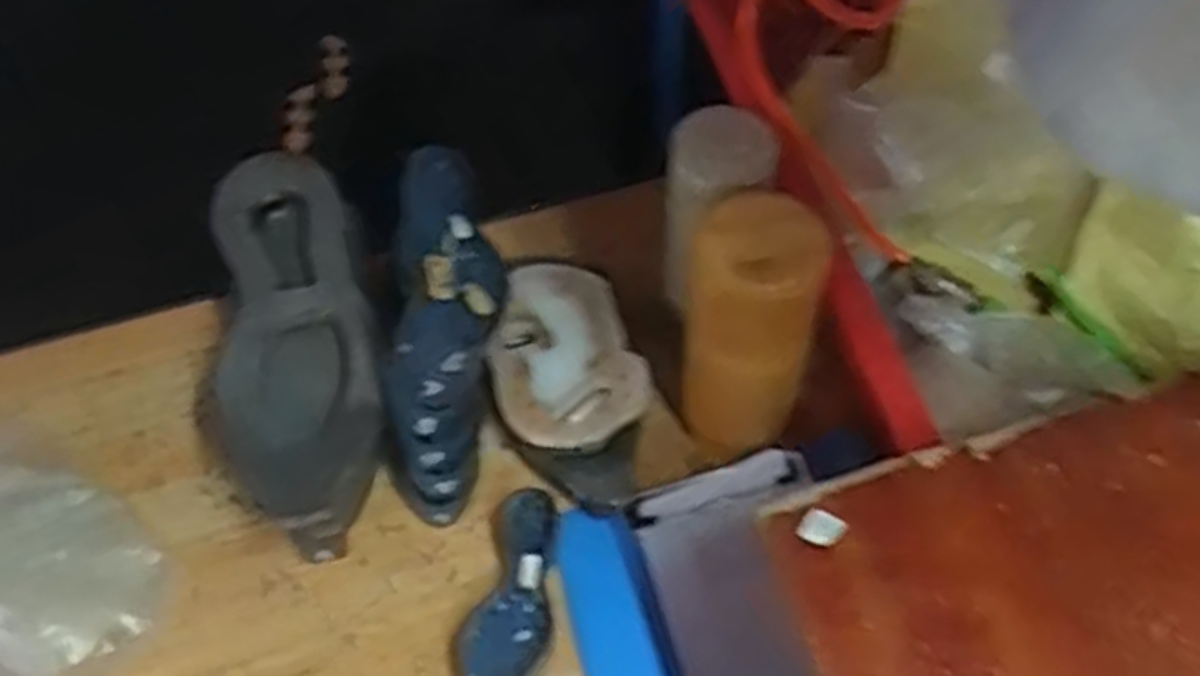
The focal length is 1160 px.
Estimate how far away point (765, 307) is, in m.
0.691
